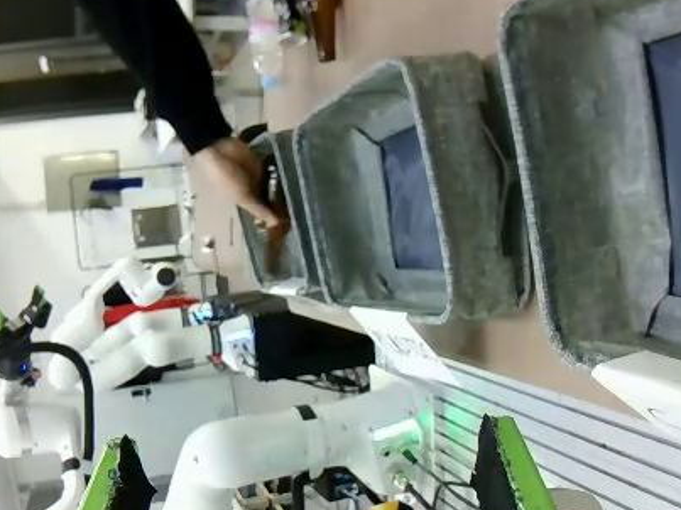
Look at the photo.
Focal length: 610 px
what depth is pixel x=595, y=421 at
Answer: 0.608 meters
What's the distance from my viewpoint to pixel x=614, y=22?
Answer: 0.353 meters
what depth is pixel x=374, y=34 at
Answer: 0.726 meters
